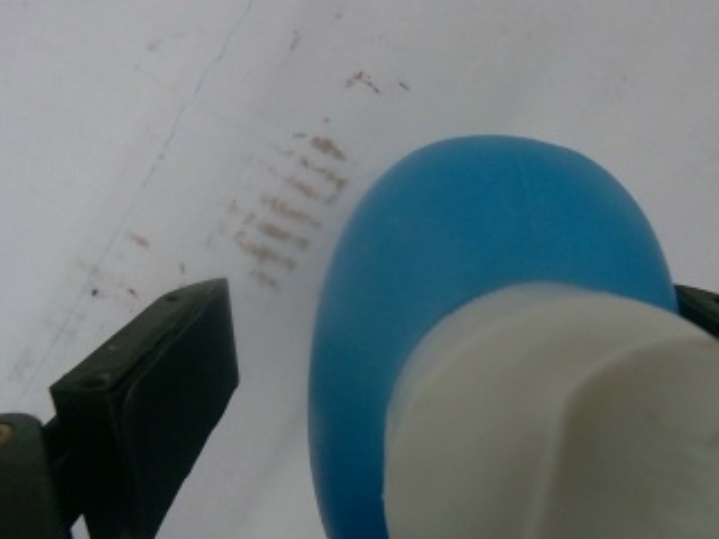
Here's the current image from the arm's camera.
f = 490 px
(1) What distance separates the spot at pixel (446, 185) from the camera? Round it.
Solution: Approx. 6 cm
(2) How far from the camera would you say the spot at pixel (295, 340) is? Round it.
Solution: Approx. 23 cm
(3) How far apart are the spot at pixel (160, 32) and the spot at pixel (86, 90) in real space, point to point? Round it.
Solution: Approx. 4 cm
